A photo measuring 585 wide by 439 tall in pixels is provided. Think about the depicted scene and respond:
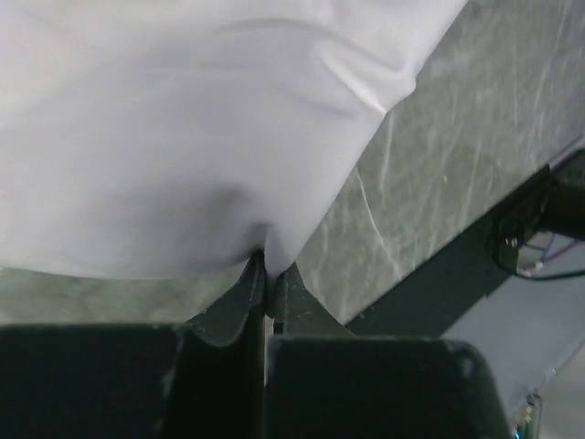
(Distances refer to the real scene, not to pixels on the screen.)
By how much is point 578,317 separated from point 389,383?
0.863 metres

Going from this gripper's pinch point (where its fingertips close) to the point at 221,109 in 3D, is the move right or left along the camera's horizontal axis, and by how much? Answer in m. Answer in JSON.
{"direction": "left", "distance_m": 0.030}

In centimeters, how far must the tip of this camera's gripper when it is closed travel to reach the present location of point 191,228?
7.0

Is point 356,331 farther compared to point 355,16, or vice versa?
point 356,331

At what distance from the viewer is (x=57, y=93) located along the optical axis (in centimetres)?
15.6

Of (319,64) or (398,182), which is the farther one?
(398,182)

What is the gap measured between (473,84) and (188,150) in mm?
263

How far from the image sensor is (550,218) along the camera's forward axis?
42.5 cm

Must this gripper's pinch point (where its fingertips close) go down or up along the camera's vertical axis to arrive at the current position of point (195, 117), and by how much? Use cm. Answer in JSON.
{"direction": "up", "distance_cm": 7.1}

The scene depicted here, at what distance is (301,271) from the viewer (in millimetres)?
273

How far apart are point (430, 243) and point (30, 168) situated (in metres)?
0.325

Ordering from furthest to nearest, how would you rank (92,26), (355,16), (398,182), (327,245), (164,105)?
(398,182) > (327,245) > (355,16) > (164,105) > (92,26)

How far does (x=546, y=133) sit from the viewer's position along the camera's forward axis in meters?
0.411

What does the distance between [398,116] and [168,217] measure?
0.622 ft

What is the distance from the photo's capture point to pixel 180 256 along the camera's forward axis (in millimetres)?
202

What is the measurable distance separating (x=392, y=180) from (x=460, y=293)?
199mm

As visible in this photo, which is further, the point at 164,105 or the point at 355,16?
the point at 355,16

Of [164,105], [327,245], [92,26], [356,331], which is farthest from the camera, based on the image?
[356,331]

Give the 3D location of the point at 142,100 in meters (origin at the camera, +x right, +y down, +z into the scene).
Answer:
(-0.072, -0.059, 0.172)

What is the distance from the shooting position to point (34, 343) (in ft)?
0.107

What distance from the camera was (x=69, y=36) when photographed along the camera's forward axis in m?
0.150

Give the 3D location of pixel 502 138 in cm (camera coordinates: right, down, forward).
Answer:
(21.7, -8.5, 36.4)

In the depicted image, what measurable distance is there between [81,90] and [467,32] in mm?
288

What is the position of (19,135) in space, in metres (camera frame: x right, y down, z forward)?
(-0.119, -0.038, 0.155)

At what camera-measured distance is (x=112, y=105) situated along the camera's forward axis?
0.167 metres

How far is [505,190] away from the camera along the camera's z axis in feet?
1.313

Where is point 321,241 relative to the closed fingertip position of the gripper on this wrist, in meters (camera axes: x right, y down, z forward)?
(0.029, -0.002, 0.125)
